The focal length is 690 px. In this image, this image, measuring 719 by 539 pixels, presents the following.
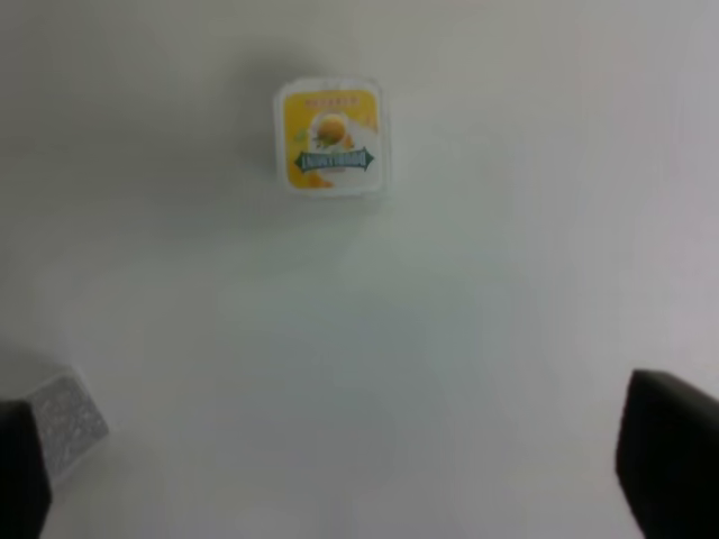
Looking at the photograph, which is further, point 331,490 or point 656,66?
point 331,490

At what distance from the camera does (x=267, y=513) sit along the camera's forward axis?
355mm

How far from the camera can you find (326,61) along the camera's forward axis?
12.56 inches

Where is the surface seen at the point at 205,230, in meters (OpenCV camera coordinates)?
(-0.078, -0.026, 0.332)

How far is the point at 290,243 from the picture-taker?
13.08 inches

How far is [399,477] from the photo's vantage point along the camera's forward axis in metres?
0.35

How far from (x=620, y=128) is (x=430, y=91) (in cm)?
8.9

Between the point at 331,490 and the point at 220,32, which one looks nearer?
the point at 220,32

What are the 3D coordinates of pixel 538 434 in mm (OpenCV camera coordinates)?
(86, 75, 345)

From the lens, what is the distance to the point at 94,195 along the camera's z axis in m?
0.33

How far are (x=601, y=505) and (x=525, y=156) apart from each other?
0.588 feet

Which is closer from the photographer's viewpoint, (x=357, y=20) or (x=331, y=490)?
(x=357, y=20)

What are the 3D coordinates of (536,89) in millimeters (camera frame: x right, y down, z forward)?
(78, -90, 319)

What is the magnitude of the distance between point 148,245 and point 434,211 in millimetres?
138

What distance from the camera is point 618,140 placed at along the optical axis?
322 millimetres

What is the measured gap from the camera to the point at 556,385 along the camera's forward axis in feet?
1.12

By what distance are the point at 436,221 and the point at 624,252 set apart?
0.296 feet

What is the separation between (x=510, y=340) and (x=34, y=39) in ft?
0.87

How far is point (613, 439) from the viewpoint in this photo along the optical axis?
34.5 centimetres

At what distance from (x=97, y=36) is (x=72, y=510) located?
0.23 meters

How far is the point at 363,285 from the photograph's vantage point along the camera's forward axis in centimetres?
33.5
